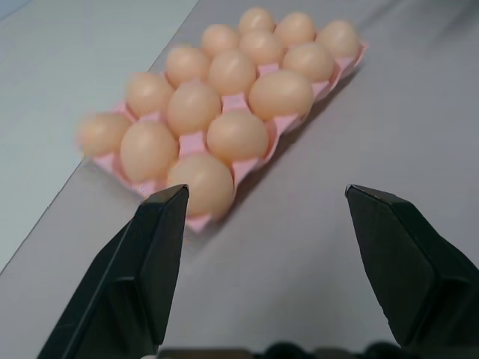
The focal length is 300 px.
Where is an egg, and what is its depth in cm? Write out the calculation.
Location: (208, 184)
Edges: (186, 156), (220, 217)
Size in the image = √((220 − 186)² + (217 − 156)²) = 70 px
True size ≈ 4.1 cm
Depth = focal length × true size / size in the image = 300 × 4.1 / 70 = 17.6 cm
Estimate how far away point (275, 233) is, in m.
0.179
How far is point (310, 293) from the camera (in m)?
0.152
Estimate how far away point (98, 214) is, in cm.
20.9
